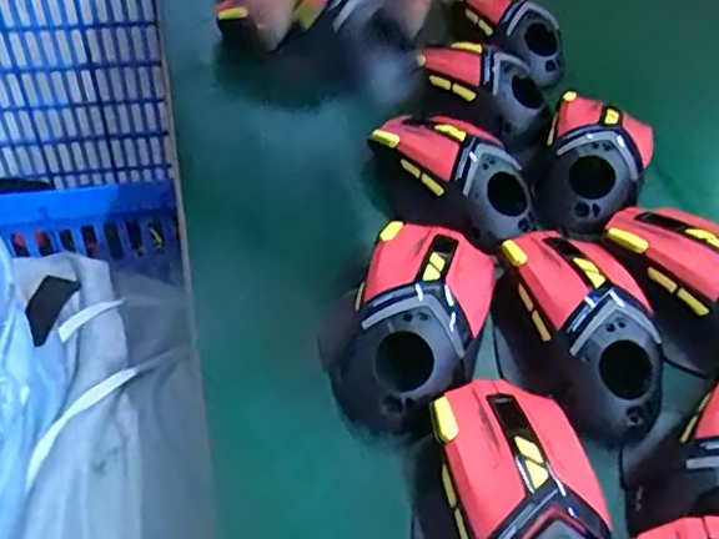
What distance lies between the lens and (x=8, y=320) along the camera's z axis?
15.43 inches

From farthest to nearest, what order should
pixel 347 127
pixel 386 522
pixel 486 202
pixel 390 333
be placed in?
pixel 347 127 → pixel 486 202 → pixel 390 333 → pixel 386 522

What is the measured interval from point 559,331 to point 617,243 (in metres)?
0.084

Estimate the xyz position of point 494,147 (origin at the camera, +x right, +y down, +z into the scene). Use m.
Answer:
(0.077, -0.070, 0.398)

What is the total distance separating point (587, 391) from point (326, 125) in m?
0.230

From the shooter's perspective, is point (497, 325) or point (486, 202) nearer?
point (497, 325)

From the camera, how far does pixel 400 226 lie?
0.373 metres

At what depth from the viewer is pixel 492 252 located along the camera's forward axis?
1.246ft

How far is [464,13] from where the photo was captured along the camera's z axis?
548mm

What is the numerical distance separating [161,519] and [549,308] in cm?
22.9

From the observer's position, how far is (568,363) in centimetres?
32.1

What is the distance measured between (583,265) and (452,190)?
0.084m

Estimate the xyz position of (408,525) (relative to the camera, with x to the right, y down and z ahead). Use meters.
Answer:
(0.020, 0.106, 0.287)

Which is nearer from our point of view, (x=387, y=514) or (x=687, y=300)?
(x=387, y=514)

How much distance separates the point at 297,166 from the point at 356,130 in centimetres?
4.4

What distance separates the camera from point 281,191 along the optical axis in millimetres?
430

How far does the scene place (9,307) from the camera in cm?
40.0

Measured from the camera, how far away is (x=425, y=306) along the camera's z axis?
322 millimetres

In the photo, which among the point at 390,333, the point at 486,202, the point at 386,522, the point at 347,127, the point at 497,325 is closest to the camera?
the point at 386,522

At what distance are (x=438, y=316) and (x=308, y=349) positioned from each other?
0.226 feet

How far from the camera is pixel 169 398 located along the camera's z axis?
1.372 ft

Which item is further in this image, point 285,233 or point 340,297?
point 285,233

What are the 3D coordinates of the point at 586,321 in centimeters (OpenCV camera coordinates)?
(10.6, 2.4, 32.6)
